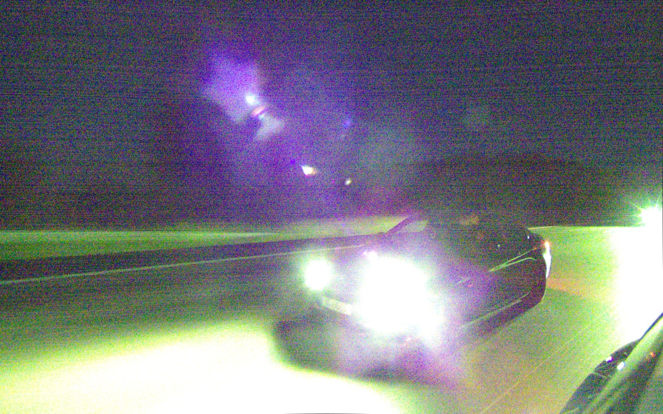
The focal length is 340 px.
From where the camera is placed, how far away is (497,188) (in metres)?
72.7

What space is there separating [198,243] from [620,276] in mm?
12013

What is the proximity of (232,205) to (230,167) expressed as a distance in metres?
4.40

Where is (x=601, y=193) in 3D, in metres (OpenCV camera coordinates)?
(63.37, -2.25, 79.31)

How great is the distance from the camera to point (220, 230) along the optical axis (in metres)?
13.5

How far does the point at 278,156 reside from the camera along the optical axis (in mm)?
37325

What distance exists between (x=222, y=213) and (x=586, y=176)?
77.8 metres

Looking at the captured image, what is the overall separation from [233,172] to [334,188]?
19.2 m

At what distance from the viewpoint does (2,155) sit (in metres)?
18.5

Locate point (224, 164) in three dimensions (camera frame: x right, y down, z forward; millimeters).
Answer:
(-8385, -3042, 28016)

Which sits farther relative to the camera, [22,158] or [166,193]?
[166,193]

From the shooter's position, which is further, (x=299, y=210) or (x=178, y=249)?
(x=299, y=210)

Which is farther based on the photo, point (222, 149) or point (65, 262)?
point (222, 149)

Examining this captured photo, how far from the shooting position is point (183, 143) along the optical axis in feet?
87.4

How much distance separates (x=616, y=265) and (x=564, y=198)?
73897 mm

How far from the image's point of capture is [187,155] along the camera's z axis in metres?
27.6

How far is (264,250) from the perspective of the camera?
1086cm

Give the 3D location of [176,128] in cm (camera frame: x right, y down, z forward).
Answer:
(-1139, -544, 2595)

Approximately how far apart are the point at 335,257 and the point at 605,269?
257 inches

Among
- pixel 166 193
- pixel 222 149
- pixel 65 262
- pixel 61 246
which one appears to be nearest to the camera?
pixel 65 262

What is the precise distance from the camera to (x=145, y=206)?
2527cm

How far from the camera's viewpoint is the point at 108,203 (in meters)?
24.6

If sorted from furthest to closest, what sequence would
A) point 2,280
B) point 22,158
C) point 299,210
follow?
point 299,210, point 22,158, point 2,280
